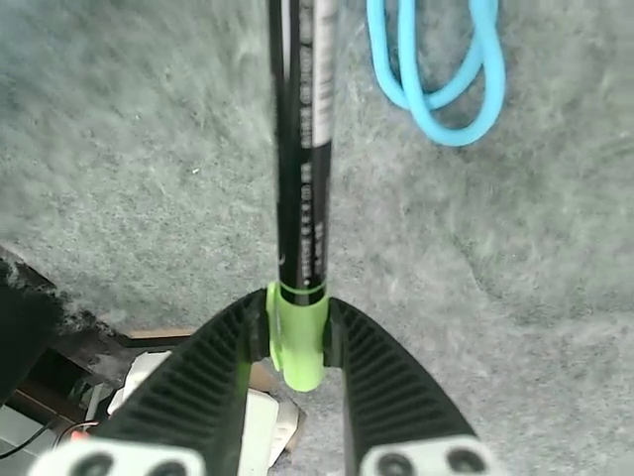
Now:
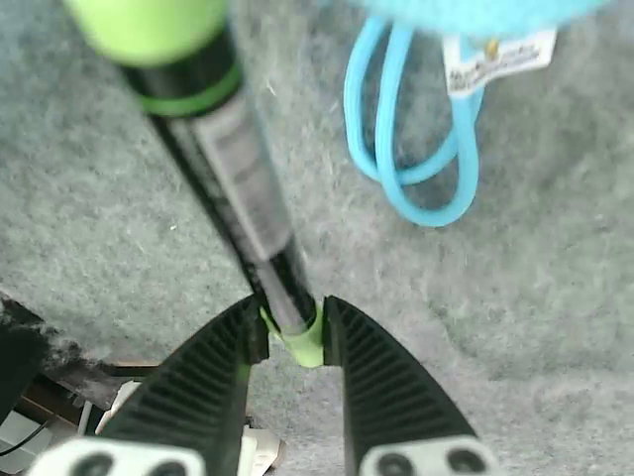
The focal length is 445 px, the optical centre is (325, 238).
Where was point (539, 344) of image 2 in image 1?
[565, 284]
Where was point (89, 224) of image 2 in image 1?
[110, 172]
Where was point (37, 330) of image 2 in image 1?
[52, 295]
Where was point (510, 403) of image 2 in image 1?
[536, 356]
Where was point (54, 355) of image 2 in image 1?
[69, 320]
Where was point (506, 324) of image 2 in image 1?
[532, 262]
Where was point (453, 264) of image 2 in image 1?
[478, 198]
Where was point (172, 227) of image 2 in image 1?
[195, 170]
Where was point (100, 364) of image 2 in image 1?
[114, 334]
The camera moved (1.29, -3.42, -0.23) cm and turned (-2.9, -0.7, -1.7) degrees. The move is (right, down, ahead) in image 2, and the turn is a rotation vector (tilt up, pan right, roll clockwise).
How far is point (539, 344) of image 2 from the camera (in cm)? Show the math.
Same point in image 1: (565, 284)
Lens distortion: small
With the camera's turn undone = (565, 284) rotated by (2.9, 0.7, 1.7) degrees = (570, 269)
Disparity in y = 269 - 344 = -75 px
Pixels from centre = 269 - 238 = 31 px
Depth = (focal length * move down - pixels from centre * move ahead) / disparity = (445 * (-3.42) - 31 * (-0.23)) / (-75) = (-1521.9 - (-7.13)) / (-75) = -1514.77 / (-75) = 20.2 cm
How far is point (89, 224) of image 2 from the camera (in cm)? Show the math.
Same point in image 1: (110, 172)
Lens distortion: small
With the camera's turn undone = (110, 172) rotated by (2.9, 0.7, 1.7) degrees = (117, 143)
Disparity in y = 143 - 224 = -81 px
Pixels from centre = 143 - 238 = -95 px
Depth = (focal length * move down - pixels from centre * move ahead) / disparity = (445 * (-3.42) - (-95) * (-0.23)) / (-81) = (-1521.9 - 21.85) / (-81) = -1543.75 / (-81) = 19.1 cm
